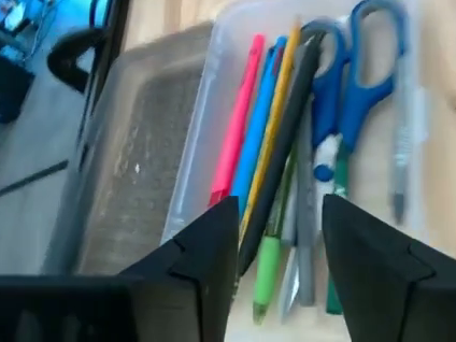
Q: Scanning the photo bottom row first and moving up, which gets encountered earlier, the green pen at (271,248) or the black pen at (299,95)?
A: The green pen.
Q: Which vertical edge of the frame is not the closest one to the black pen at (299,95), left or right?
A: Left.
